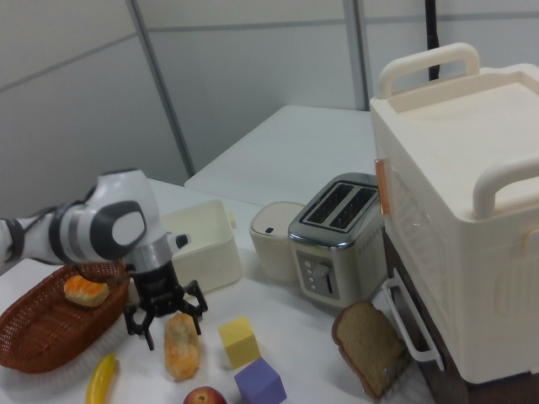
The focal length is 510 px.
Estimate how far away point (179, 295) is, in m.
0.957
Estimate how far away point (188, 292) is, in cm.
96.6
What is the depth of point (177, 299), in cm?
95.8
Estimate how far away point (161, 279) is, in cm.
91.8
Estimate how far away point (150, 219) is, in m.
0.887
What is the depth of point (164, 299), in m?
0.952
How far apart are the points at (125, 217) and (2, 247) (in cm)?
21.7
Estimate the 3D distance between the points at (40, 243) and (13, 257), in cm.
5.5
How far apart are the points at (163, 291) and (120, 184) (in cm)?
21.2
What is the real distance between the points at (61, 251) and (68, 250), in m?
0.015
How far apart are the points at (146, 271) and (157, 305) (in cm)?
7.5
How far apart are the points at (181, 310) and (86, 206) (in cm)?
27.1
